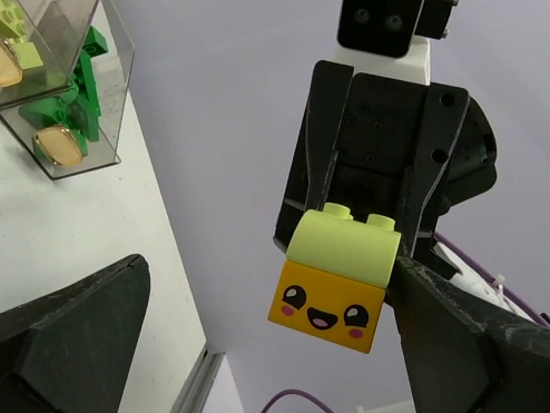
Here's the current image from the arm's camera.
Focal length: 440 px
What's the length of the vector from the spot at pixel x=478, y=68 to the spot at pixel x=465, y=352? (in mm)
approx 707 millimeters
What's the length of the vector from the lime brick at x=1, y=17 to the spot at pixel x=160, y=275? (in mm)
approx 373 millimeters
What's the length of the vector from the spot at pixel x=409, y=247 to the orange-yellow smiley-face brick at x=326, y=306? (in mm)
approx 61 millimeters
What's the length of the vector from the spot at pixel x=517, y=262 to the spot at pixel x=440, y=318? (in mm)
approx 712 millimeters
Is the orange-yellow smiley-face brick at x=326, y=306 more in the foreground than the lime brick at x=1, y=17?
Yes
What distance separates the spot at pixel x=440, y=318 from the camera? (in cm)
The depth is 10.1 centimeters.
